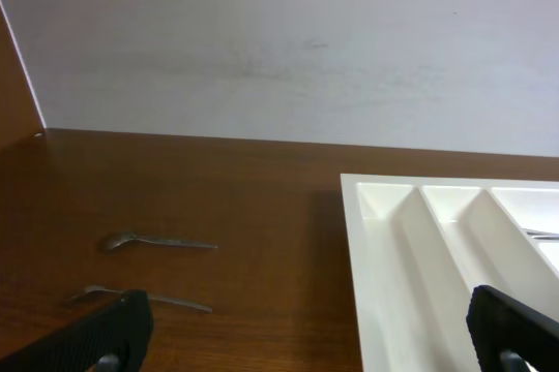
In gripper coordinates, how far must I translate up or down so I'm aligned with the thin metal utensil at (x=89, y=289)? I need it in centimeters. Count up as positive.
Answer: -15.0
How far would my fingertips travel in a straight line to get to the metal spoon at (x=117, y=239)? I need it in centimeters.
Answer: 35.3
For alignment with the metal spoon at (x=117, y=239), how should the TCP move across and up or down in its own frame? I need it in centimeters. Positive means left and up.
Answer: +21.8, -14.4
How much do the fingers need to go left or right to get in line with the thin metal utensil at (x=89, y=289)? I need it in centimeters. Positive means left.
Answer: +20.7
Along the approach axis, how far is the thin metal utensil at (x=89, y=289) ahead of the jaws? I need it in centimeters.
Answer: 16.4
